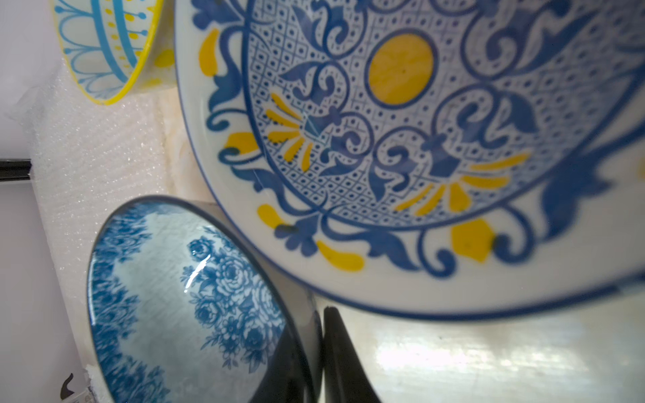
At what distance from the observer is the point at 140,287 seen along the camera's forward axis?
12.5 cm

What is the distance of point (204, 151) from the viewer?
7.8cm

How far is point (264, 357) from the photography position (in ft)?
0.381

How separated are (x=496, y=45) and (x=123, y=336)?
204mm

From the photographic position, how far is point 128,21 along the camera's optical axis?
13.9 centimetres

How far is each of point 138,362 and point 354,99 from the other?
0.165m

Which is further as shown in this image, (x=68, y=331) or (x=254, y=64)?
(x=68, y=331)

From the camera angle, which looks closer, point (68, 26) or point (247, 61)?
point (247, 61)

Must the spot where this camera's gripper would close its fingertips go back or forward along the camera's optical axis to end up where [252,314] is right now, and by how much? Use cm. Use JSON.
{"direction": "forward", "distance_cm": 2.8}

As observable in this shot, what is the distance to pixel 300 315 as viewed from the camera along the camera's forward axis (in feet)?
0.260

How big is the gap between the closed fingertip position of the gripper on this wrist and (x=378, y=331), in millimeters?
35

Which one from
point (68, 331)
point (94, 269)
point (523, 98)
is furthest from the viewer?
point (68, 331)

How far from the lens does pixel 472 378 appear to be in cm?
9.1

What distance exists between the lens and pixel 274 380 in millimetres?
60

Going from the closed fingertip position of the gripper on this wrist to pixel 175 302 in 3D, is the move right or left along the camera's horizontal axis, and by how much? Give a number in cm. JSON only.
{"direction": "left", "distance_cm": 8.2}

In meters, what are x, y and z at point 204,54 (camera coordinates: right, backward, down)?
(-0.040, -0.081, -0.047)

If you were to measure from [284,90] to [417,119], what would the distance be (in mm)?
52

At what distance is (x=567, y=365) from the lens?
0.248ft

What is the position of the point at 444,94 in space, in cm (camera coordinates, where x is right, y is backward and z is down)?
(4.6, -8.0, -3.4)

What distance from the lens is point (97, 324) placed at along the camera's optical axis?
116 mm

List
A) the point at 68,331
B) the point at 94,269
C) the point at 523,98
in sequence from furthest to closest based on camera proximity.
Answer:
the point at 68,331, the point at 94,269, the point at 523,98

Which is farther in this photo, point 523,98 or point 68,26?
point 68,26

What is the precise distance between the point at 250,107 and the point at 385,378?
0.429 feet

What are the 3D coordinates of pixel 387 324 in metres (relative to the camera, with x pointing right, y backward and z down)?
(0.034, -0.106, 0.057)

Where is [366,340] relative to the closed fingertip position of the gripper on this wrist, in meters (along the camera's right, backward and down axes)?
(0.025, -0.018, 0.017)

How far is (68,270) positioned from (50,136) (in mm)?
217

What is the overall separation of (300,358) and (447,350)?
0.066m
